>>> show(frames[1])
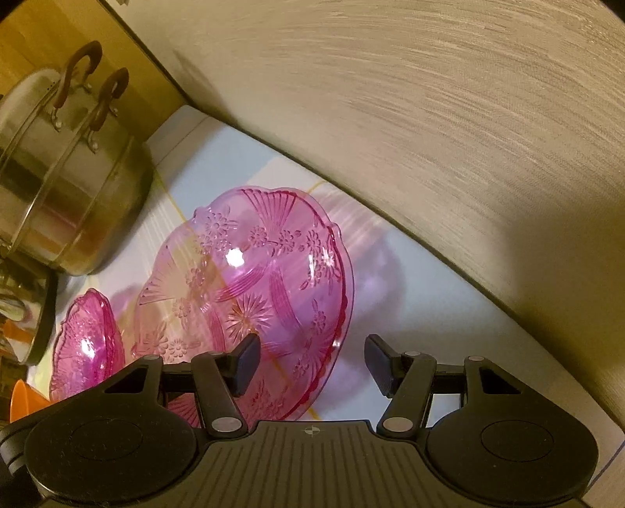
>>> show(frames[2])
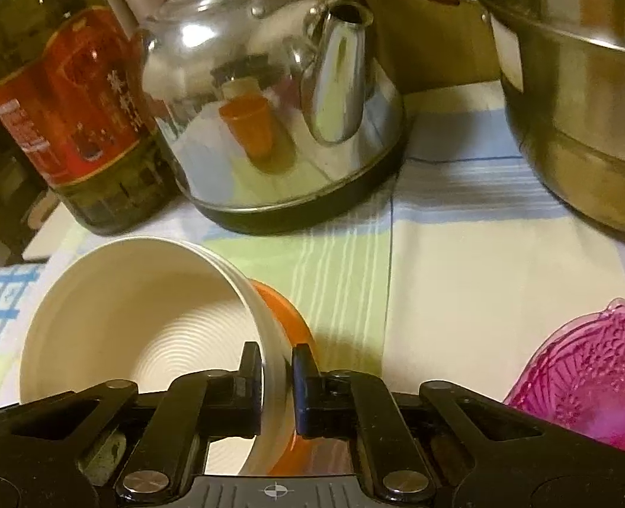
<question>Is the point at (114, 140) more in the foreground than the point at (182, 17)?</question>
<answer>No.</answer>
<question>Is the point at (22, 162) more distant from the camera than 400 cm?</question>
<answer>No.</answer>
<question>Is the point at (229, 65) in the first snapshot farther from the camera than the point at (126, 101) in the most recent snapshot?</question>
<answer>No.</answer>
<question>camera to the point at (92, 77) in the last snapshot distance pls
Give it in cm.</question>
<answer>34.2</answer>
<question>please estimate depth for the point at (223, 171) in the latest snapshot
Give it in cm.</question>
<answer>34.5</answer>
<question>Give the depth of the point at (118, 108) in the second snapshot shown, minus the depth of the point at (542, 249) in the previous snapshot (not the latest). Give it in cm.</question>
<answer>28.3</answer>
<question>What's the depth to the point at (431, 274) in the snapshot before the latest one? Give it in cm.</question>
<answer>17.1</answer>
